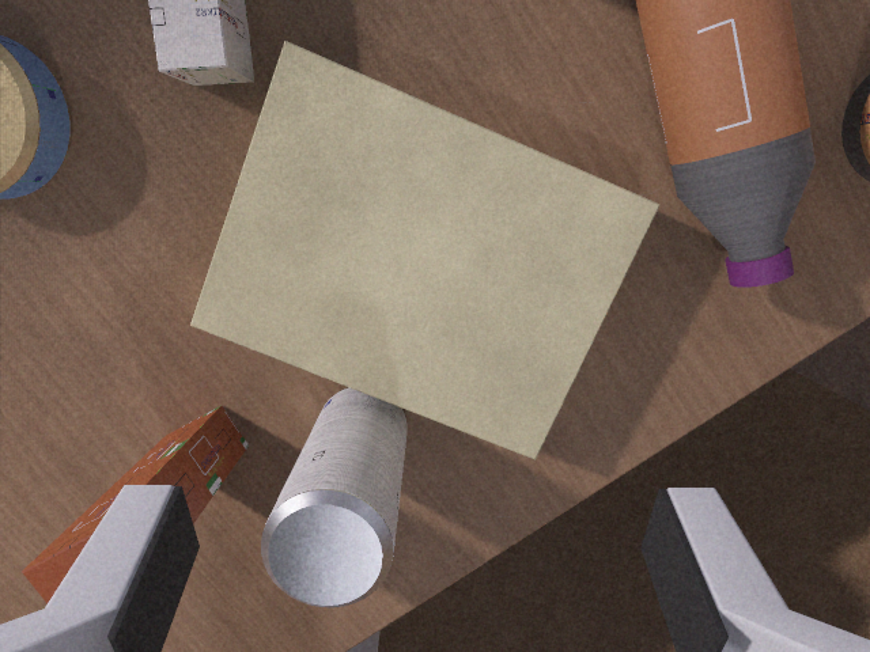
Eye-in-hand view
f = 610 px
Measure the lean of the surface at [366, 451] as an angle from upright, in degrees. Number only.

0

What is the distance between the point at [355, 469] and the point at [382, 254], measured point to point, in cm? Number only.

11

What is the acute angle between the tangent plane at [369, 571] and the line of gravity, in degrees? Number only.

90

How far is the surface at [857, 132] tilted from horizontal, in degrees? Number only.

89

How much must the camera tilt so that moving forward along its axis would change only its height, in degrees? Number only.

13

